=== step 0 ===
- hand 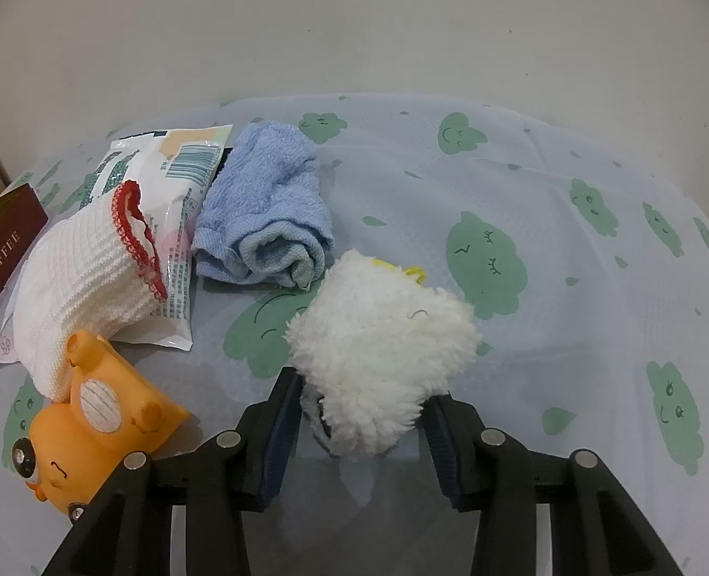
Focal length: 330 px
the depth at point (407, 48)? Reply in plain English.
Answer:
Approximately 24.5 cm.
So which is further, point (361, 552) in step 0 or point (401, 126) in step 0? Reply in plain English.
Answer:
The farther one is point (401, 126) in step 0.
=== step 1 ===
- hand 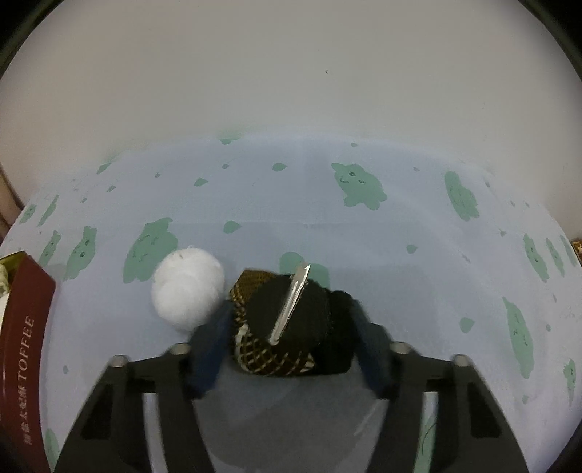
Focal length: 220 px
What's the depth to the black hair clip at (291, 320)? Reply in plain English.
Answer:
Depth: 9.4 cm.
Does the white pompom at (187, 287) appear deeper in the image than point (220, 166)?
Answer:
No.
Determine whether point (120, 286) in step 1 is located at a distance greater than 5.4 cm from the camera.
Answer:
Yes.
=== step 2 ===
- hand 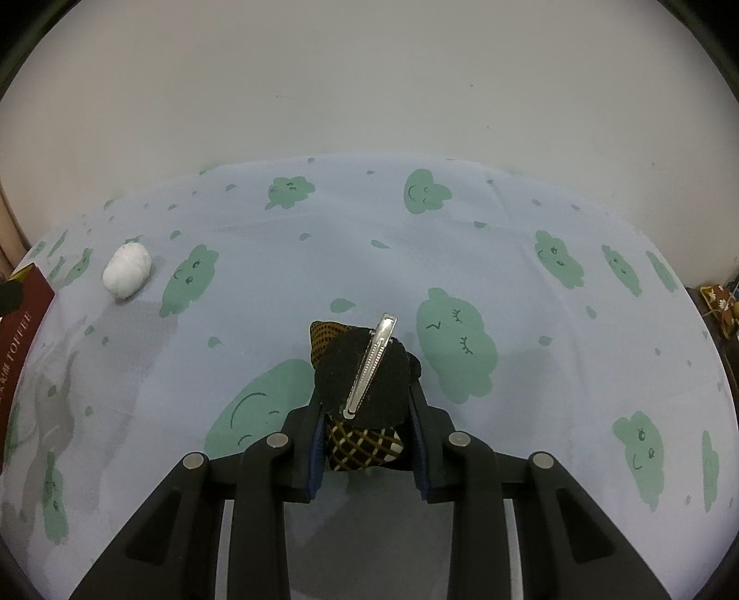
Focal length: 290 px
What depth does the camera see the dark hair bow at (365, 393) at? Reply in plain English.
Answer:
About 9.3 cm from the camera.
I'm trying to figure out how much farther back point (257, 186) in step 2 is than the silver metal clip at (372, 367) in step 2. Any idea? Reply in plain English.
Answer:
Around 14.9 cm deeper.
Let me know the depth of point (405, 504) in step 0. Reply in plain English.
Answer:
Roughly 8.7 cm from the viewpoint.
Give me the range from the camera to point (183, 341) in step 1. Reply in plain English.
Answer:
About 10.8 cm from the camera.
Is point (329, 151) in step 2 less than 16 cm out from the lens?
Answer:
No.
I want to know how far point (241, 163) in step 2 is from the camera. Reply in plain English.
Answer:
The camera is 28.4 cm from point (241, 163) in step 2.
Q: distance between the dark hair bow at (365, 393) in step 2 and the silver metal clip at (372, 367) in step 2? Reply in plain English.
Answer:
Approximately 0.9 cm.
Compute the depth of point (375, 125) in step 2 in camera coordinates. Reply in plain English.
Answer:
About 25.3 cm.
